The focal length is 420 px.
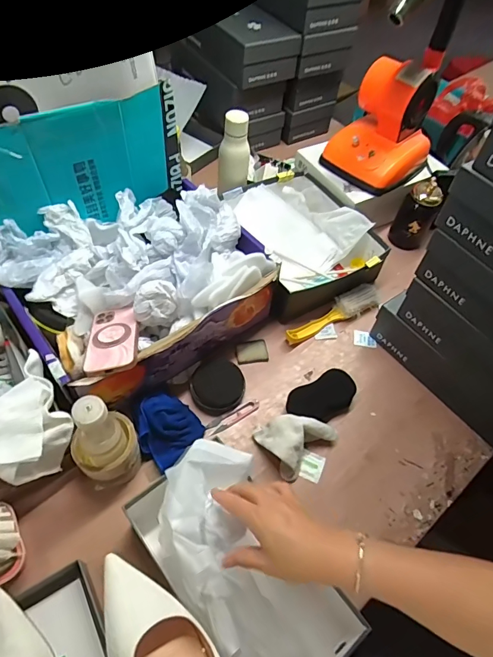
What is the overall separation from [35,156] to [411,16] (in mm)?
750

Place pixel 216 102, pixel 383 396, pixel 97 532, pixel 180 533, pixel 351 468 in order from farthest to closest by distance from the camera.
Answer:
pixel 216 102 → pixel 383 396 → pixel 351 468 → pixel 97 532 → pixel 180 533

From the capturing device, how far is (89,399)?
51.4 centimetres

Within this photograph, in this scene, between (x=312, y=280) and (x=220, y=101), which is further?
(x=220, y=101)

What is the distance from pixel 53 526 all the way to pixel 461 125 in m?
1.119

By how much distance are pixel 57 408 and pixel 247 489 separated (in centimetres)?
29.3

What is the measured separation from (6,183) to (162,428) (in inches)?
17.00

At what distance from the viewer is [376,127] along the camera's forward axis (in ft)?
2.896

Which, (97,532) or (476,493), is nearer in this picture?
(97,532)

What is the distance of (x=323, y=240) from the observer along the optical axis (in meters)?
0.884

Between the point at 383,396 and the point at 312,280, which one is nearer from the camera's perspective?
the point at 383,396

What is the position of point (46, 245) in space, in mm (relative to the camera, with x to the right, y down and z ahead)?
(-325, -135, 679)

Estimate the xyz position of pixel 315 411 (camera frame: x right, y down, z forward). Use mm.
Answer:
(117, 140, 705)

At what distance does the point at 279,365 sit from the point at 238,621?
401 millimetres

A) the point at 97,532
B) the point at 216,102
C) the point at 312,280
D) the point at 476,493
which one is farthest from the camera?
the point at 216,102

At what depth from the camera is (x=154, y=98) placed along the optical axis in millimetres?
661

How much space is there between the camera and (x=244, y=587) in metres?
0.486

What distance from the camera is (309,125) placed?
1.149m

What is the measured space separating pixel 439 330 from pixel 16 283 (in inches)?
26.31

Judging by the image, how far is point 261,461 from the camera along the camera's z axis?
673 millimetres

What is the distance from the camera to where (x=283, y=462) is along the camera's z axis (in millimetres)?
633

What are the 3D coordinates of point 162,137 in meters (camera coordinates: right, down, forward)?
(-0.144, -0.327, 0.716)

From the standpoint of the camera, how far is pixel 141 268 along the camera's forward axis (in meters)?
0.666
